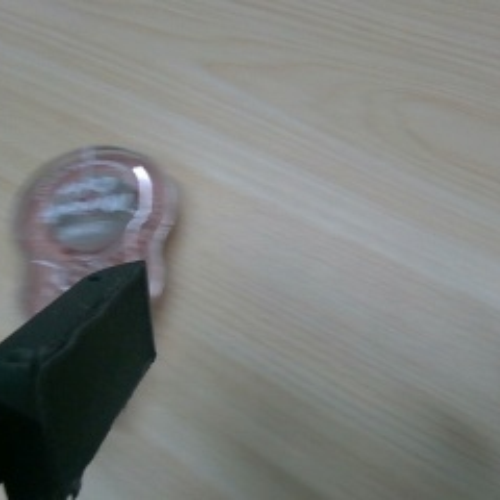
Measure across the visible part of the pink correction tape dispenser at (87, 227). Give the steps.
Actual size ≈ 5.5 cm
Edge pixels: (17, 234), (173, 220)
Apparent size = sqrt((173 - 17)^2 + (234 - 220)^2) = 157 px
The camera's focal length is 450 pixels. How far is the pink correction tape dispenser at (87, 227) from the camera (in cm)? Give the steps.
Distance from the camera = focal length * actual size / apparent size = 450 * 5.5 / 157 = 15.8 cm
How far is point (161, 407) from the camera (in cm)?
12.3
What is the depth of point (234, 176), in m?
0.17
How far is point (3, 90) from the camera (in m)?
0.20
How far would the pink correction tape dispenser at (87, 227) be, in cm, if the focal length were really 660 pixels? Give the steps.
Distance from the camera = focal length * actual size / apparent size = 660 * 5.5 / 157 = 23.1 cm
